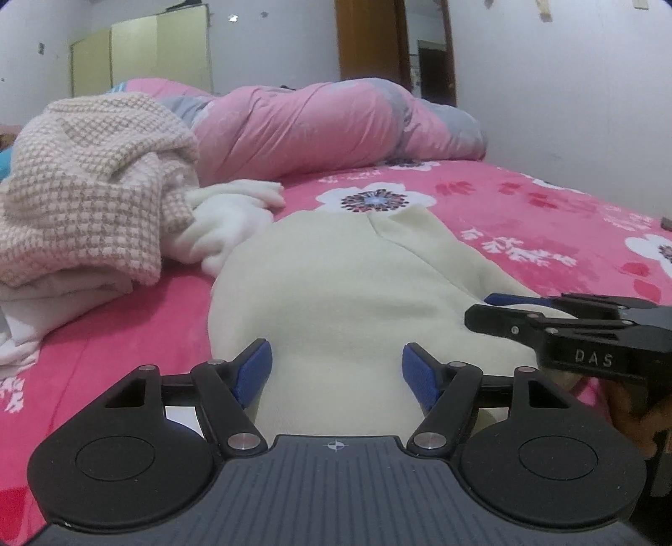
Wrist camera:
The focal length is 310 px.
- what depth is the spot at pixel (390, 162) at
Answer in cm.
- about 90.2cm
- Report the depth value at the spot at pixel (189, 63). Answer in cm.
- about 154.9cm
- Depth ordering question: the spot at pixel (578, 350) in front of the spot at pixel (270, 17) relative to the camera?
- yes
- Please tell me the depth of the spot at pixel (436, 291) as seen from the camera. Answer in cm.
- about 20.5cm
